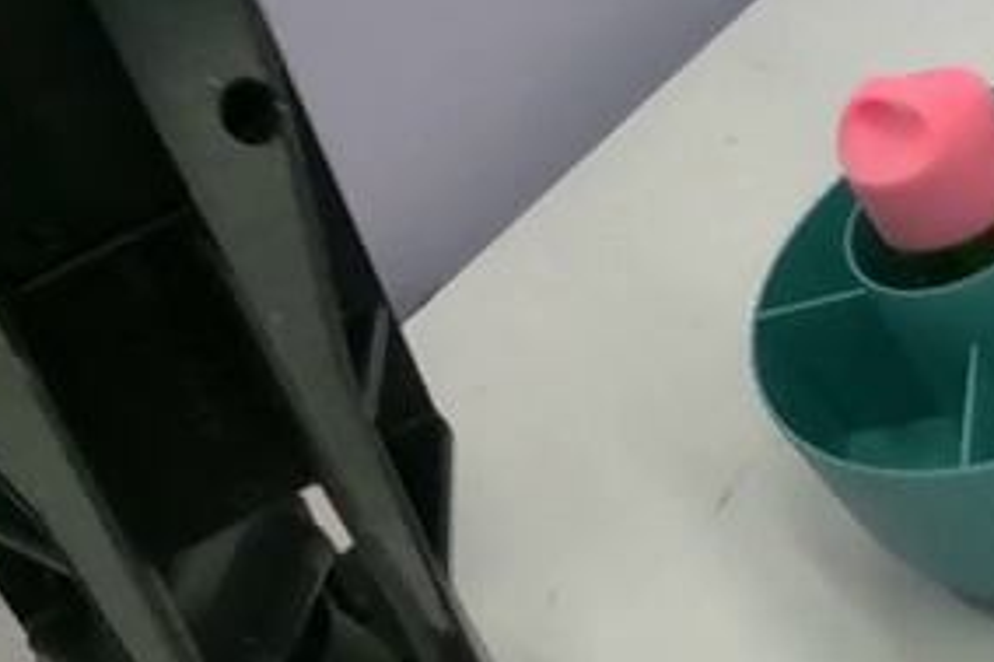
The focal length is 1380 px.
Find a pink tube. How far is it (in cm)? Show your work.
Position in the image: (929, 155)
Endpoints: (891, 75), (972, 238)
Span in the image = √((972 − 891)² + (238 − 75)²) = 182 px
Real span ≈ 4.8 cm
Depth = focal length × real span / span in the image = 1380 × 4.8 / 182 = 36.4 cm
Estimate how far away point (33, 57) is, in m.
0.183
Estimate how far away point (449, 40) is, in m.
0.734
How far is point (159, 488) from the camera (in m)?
0.207
